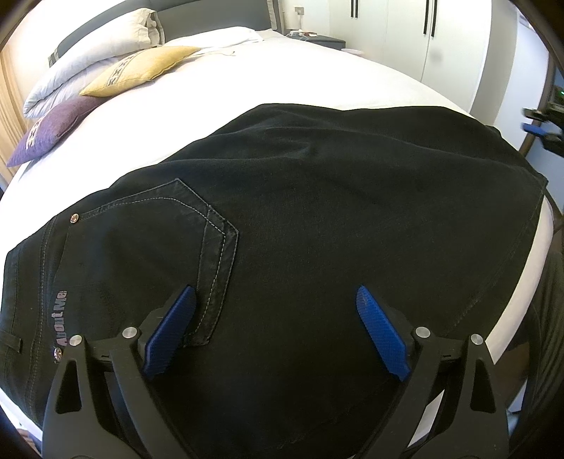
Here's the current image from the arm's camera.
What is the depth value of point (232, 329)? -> Around 10.5 centimeters
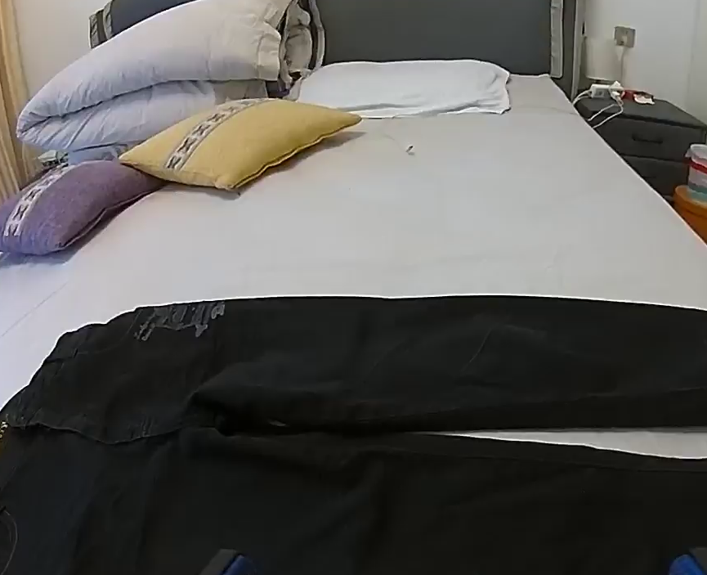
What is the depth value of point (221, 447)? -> Around 35.9 centimeters
